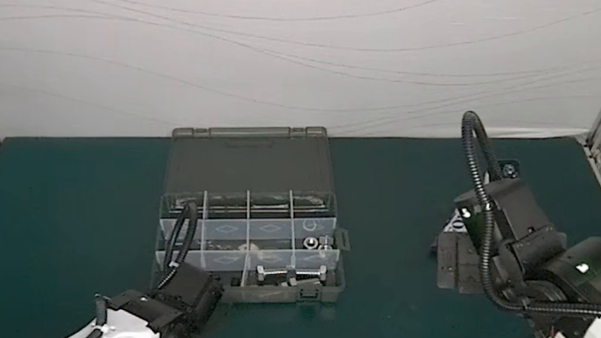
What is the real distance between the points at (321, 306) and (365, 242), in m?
0.13
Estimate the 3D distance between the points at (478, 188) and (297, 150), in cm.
69.1
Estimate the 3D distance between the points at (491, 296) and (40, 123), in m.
0.96
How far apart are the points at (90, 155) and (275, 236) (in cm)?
43.1
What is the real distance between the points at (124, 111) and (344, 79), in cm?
42.1
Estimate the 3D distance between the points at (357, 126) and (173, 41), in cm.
38.8
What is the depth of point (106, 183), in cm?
115.9
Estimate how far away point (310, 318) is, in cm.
102.3
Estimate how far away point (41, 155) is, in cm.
123.2
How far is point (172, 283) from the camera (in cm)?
73.8
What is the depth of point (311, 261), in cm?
104.1
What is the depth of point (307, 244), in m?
1.08
